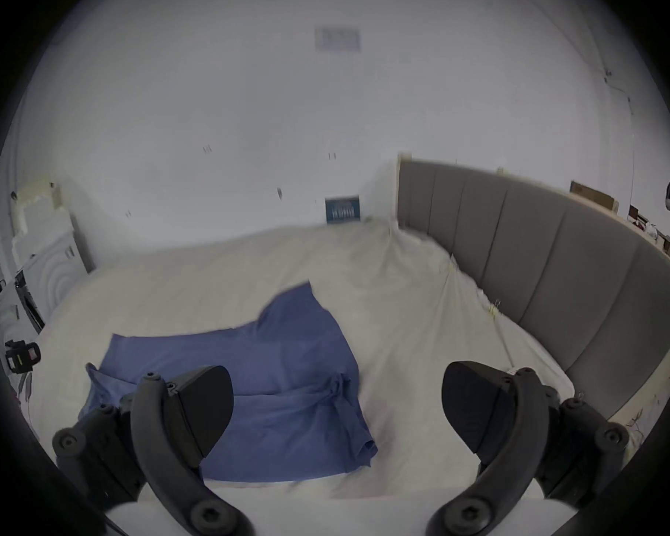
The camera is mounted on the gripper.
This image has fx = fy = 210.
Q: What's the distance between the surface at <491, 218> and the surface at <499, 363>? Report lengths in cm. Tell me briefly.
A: The Euclidean distance from the surface at <491, 218> to the surface at <499, 363> measures 33 centimetres.
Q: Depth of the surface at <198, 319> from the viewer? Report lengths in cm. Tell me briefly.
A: The surface at <198, 319> sits 46 centimetres from the camera.
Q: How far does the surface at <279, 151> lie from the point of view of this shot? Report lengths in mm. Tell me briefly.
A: The distance from the camera to the surface at <279, 151> is 870 millimetres.
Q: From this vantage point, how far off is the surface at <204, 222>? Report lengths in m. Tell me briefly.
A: The surface at <204, 222> is at a depth of 0.96 metres.
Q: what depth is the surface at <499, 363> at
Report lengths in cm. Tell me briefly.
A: Measured from the camera, the surface at <499, 363> is 29 centimetres away.
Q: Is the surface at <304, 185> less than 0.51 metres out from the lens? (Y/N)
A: N
